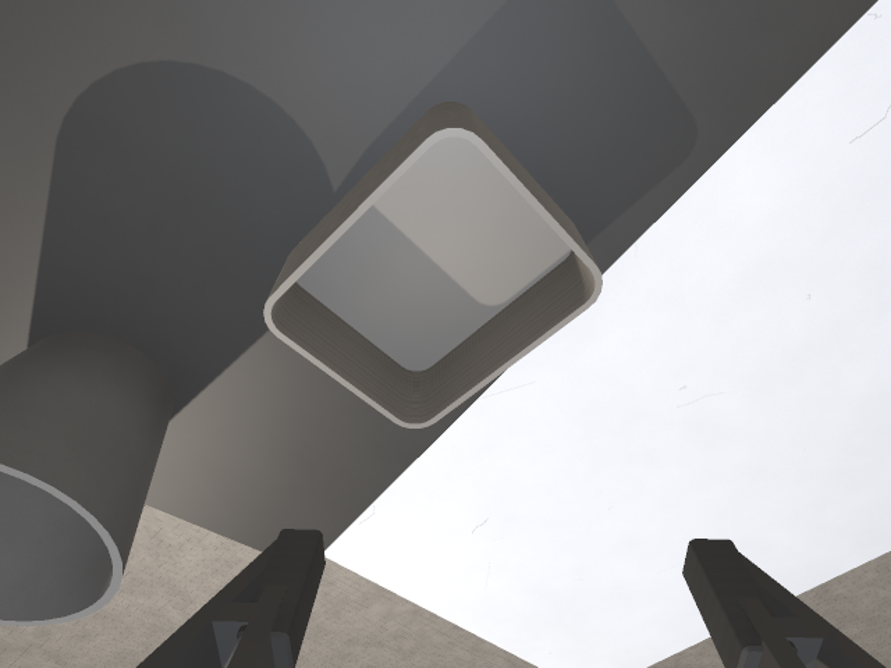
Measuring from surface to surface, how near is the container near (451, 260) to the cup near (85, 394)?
65 millimetres.
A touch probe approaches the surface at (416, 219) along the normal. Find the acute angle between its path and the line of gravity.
0 degrees.
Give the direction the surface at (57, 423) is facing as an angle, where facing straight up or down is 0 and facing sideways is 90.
81 degrees.
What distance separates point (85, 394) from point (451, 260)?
134 millimetres.
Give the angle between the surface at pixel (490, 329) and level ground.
89 degrees.
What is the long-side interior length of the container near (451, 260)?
86 millimetres.
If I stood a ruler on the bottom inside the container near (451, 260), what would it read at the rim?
32 millimetres.
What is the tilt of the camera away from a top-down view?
33 degrees.
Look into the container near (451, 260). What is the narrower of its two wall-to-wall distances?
69 millimetres.
